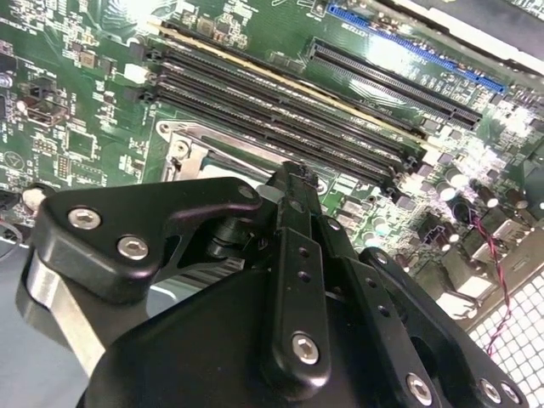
Input: Which one's further back, the spot at (195, 57) or the spot at (60, 122)?
Output: That's the spot at (60, 122).
Input: Checking: how far is the spot at (41, 12) from my camera right now?
Output: It's about 16.0cm away.
Input: what's the real distance the spot at (228, 336) to the spot at (325, 342)
Output: Just about 1.9cm.
Input: What's the as-the-crow-flies distance from the spot at (195, 57) to the spot at (60, 122)?
Output: It comes to 9.1cm.
Input: Could you estimate how much farther the spot at (223, 262) is from the camera than the spot at (228, 336)?
Output: About 4.3cm.
Input: whats closer to the camera the spot at (325, 342) or the spot at (446, 167)
Output: The spot at (325, 342) is closer.
Input: So how far is the spot at (446, 167) from the spot at (41, 12)?
Output: Somewhere around 22.2cm.
